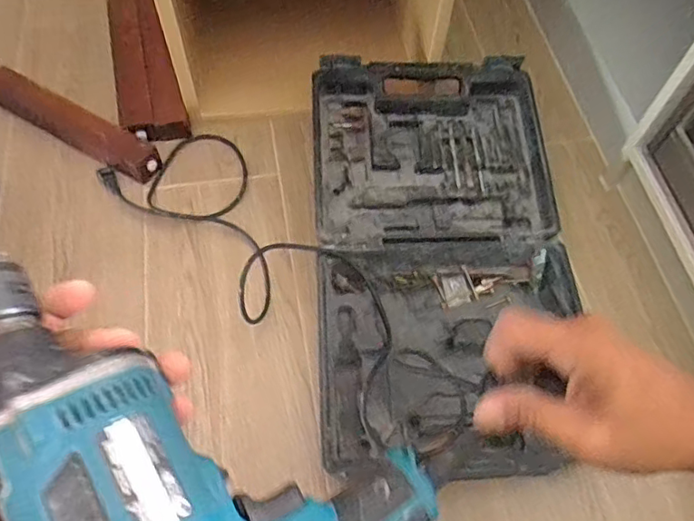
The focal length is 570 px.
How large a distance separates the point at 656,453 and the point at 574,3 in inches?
36.76

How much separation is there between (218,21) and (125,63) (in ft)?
0.55

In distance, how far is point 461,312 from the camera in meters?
0.79

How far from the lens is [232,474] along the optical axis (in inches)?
26.82

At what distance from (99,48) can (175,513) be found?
0.97m

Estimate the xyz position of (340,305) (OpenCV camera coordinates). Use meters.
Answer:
(-0.008, 0.057, 0.733)

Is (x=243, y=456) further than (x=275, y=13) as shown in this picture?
No

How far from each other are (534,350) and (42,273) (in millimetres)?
723

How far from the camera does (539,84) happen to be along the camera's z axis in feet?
3.39

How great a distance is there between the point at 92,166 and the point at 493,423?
0.76m

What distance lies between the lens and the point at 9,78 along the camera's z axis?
3.066 feet

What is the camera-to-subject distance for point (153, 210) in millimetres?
855

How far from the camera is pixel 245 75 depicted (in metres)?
0.95

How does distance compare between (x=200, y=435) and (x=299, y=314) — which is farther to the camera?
(x=299, y=314)

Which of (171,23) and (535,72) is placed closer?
(171,23)

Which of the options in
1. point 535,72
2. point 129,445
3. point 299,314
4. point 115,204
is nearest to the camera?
point 129,445

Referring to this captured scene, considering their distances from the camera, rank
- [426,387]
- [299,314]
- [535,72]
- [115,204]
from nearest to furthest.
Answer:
[426,387] < [299,314] < [115,204] < [535,72]

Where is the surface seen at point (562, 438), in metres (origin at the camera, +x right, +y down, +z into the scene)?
(0.125, 0.104, 0.330)

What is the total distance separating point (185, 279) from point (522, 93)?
0.58 metres

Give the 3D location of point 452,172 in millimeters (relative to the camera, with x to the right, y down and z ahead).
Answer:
(161, -135, 871)

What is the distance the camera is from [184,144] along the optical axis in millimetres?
921

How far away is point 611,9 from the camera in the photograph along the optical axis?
917 millimetres

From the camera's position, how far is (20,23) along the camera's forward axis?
3.494 ft
